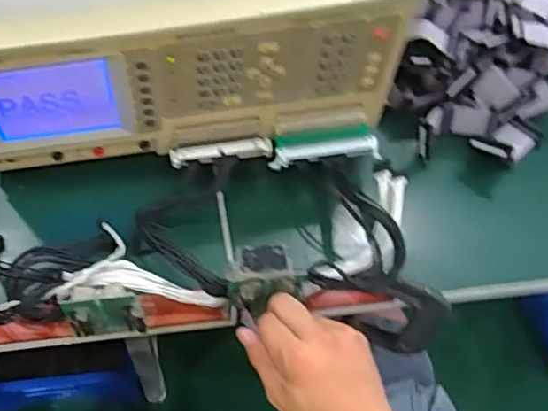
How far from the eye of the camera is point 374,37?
1.781 ft

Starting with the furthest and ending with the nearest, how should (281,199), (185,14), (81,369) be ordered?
(81,369), (281,199), (185,14)

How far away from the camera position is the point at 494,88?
0.65 m

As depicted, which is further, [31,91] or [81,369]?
[81,369]

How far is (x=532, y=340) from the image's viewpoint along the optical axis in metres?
1.36

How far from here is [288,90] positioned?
0.57m

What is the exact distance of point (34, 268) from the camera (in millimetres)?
513

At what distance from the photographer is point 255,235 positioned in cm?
60.0

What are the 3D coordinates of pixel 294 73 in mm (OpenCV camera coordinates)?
(15, -124, 552)

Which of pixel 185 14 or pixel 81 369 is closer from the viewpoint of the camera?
pixel 185 14

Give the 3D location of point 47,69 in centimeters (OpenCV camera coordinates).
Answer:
(-20.3, -12.2, 48.3)

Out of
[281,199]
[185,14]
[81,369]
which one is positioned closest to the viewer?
[185,14]

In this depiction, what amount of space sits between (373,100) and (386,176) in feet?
0.27

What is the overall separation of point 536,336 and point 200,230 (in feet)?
3.41

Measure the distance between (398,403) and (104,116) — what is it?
444 millimetres

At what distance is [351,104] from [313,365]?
28.9cm

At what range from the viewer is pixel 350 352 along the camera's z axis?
44.1 centimetres

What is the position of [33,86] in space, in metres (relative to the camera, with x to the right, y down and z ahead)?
(-0.222, -0.110, 0.496)

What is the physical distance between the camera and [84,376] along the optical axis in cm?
118.4

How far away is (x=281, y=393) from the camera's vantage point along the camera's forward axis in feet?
1.44

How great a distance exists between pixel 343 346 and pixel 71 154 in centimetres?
34.2

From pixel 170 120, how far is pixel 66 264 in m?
0.18
